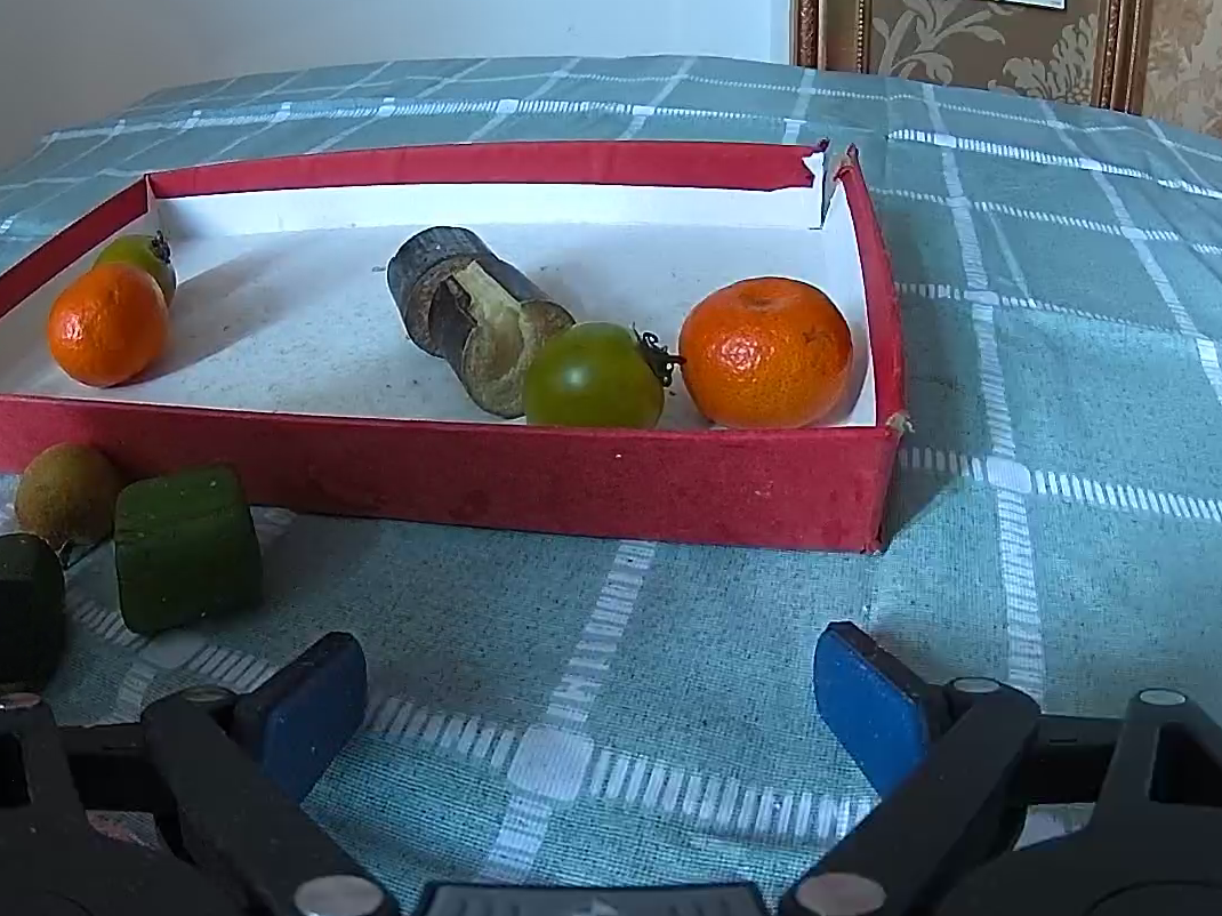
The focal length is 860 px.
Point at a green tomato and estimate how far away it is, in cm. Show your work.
Position in the image: (589, 375)
Opposite edges: (527, 375), (656, 375)
Size in pixels = 656 − 527 = 129 px
Real size ≈ 3.1 cm
Distance from the camera = focal length × real size / size in pixels = 860 × 3.1 / 129 = 20.7 cm
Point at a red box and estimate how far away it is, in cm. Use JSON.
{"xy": [291, 375], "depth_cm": 25.9}
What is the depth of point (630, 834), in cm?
13.5
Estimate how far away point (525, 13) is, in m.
0.845
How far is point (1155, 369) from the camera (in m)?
0.243
